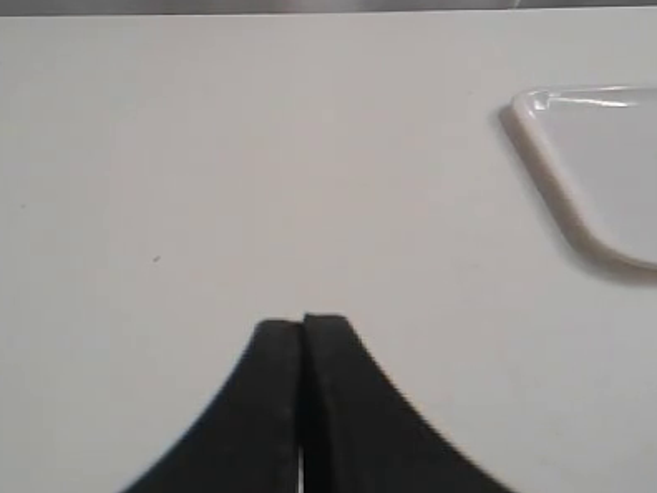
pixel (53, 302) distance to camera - 38.4 cm
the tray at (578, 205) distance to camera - 44.3 cm
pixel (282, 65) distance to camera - 56.1 cm
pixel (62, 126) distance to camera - 49.4 cm
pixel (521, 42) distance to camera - 59.8 cm
